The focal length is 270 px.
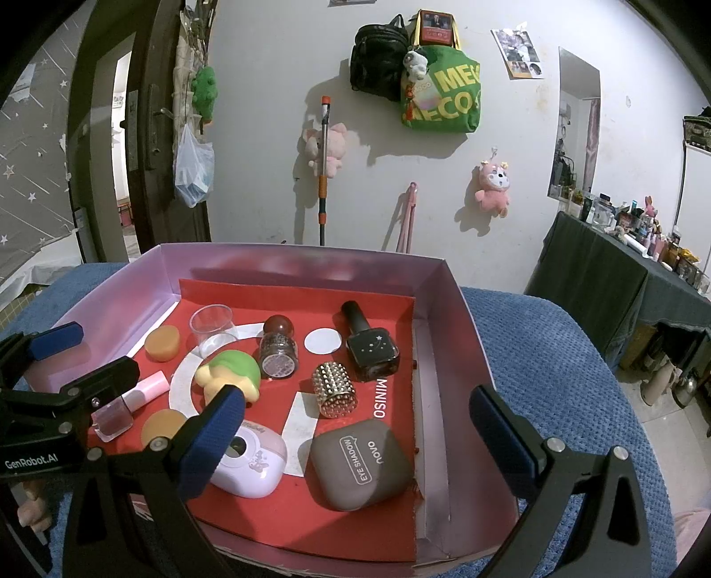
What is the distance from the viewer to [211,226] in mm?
1336

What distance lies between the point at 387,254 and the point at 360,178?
1043 millimetres

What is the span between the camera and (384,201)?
117.8 cm

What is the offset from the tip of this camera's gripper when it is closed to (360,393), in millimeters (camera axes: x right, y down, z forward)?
(2, 25, 61)

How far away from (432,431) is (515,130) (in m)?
1.335

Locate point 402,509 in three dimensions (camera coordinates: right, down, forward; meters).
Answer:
(0.026, 0.111, 0.119)

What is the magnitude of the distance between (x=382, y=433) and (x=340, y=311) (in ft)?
0.452

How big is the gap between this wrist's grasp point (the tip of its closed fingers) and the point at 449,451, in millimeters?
78

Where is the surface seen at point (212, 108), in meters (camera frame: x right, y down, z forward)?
(-0.601, -0.832, 0.788)

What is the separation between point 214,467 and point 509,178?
1385 mm

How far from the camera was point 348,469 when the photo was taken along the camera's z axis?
12.3 cm

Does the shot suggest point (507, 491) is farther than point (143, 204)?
No

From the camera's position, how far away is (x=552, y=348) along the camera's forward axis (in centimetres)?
24.1

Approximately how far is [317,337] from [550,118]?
1450 millimetres

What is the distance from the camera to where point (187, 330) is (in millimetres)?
235

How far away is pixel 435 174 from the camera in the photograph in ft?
3.533

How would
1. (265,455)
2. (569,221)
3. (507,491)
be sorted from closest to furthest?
1. (507,491)
2. (265,455)
3. (569,221)

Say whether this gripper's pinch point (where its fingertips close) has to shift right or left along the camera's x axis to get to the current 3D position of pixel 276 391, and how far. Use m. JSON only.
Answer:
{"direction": "left", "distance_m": 0.060}

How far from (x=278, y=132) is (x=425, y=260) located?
1190 mm

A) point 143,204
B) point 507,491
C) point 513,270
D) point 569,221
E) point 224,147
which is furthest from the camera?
point 513,270

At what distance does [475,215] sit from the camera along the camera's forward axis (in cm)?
115.1

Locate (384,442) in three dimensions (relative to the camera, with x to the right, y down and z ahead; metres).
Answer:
(0.015, 0.073, 0.137)

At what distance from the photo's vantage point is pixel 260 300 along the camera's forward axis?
260 mm

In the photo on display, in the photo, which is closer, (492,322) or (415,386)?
(415,386)

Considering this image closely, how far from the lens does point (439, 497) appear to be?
124 millimetres

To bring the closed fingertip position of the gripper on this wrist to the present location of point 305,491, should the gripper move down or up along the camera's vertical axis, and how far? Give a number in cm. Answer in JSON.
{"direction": "down", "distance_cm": 6.7}

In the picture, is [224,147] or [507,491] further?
[224,147]
